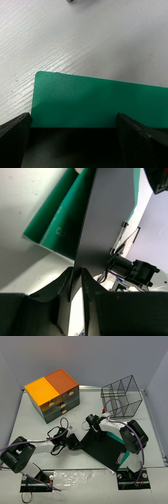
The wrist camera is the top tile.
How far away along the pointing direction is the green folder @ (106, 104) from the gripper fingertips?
0.008 m
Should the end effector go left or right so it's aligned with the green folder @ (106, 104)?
Right
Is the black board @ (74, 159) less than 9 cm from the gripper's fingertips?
Yep
